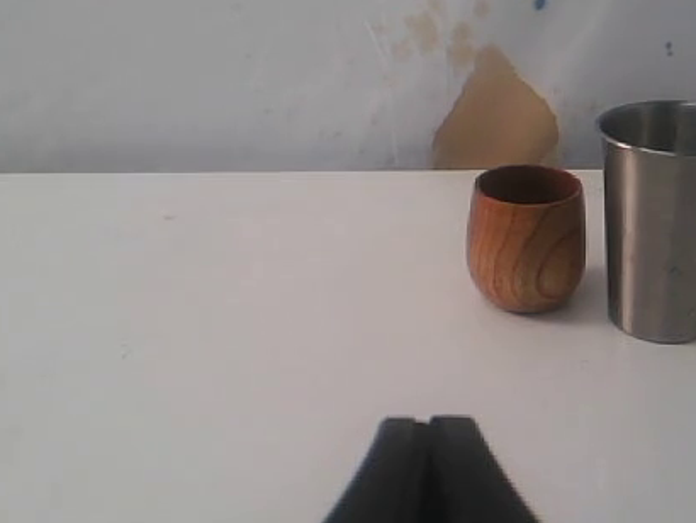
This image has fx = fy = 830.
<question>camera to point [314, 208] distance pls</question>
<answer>0.671 m</answer>
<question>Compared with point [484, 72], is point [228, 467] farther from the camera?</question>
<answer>Nope</answer>
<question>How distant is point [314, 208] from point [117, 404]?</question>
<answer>0.265 m</answer>
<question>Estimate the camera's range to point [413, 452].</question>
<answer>0.104 m</answer>
